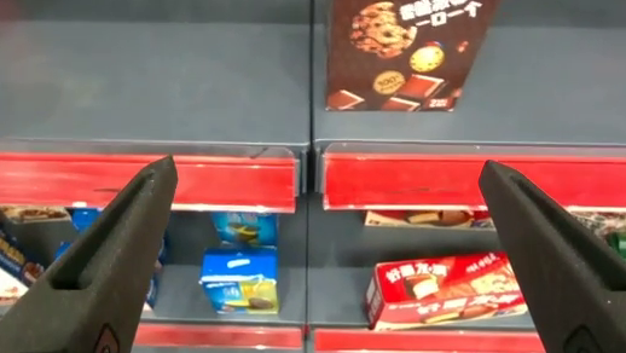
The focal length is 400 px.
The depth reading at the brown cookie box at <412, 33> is 21.8 cm.
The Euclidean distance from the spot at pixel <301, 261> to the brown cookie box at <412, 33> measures 46.3 cm.
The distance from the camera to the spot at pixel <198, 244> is 63.0 cm.
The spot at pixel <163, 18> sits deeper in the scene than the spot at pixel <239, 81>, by 4.4 cm.
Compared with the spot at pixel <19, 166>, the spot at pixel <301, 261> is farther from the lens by 37.1 cm.
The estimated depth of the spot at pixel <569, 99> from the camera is 27.5 cm.
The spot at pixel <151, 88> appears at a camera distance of 27.9 cm.
